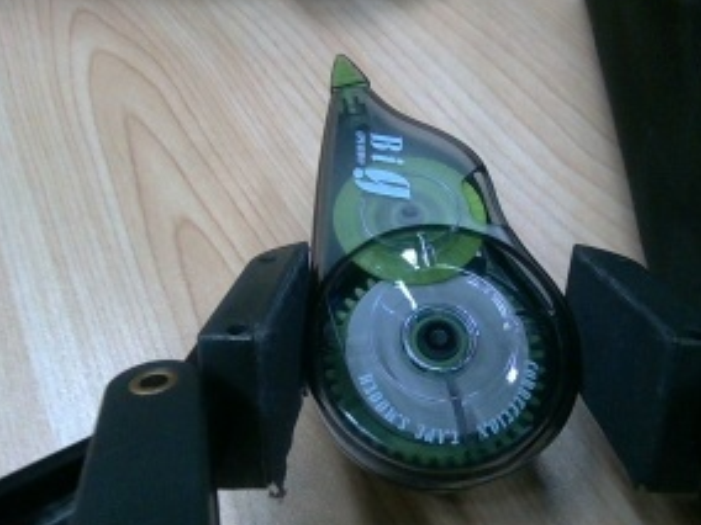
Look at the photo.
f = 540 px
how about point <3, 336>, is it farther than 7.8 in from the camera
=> no
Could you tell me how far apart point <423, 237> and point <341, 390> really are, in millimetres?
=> about 29 mm
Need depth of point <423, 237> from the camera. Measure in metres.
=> about 0.093 m
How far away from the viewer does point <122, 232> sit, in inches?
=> about 6.1 in
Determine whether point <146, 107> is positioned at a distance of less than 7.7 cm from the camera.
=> no
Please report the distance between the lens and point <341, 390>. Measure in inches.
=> about 3.4 in
